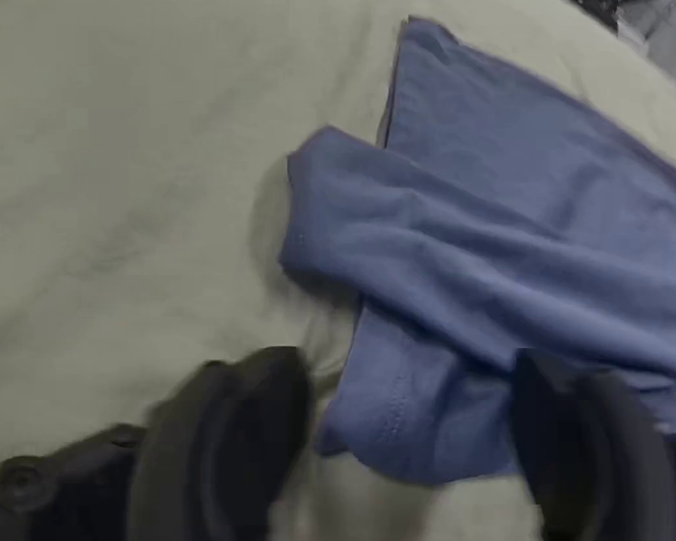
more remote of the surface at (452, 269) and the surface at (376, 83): the surface at (376, 83)
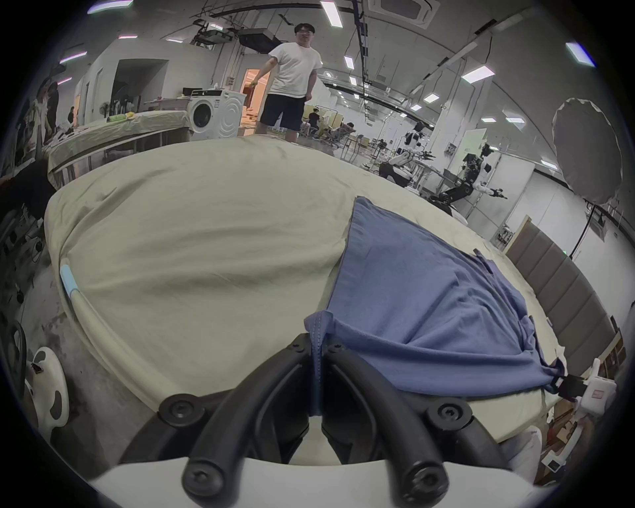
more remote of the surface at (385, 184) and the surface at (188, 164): the surface at (385, 184)
